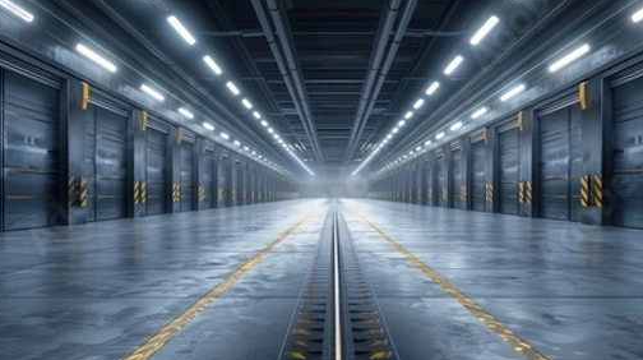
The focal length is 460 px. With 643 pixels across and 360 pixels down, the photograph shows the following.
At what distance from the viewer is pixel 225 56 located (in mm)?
17106

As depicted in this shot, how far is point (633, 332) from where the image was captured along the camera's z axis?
11.6 ft

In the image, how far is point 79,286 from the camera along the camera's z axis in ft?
17.9

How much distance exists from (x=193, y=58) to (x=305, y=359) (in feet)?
52.3

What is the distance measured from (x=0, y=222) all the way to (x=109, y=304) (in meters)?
10.6

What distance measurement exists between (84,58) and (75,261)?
33.6ft

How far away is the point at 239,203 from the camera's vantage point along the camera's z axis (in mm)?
44454

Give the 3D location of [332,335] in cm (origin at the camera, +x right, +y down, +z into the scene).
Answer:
(9, 122, 357)

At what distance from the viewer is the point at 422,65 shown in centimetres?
1882

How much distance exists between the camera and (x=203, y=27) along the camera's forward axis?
1434 cm

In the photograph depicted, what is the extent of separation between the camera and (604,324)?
3750 millimetres

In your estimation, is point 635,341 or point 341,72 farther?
point 341,72

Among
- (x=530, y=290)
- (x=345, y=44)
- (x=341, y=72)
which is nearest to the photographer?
(x=530, y=290)

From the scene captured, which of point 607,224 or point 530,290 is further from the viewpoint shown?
point 607,224

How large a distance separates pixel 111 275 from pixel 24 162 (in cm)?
985

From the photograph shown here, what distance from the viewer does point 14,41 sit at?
38.9 ft

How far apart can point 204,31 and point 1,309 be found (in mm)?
11683

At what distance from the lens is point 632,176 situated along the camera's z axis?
13.7 metres

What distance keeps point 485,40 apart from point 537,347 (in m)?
13.4

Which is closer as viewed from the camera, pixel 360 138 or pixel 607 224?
pixel 607 224

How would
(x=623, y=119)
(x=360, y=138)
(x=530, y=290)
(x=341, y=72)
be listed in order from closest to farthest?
1. (x=530, y=290)
2. (x=623, y=119)
3. (x=341, y=72)
4. (x=360, y=138)

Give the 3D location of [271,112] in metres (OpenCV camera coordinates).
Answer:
(-3.18, -4.24, 29.30)

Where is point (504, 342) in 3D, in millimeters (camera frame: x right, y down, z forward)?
(1351, 1199, 3320)
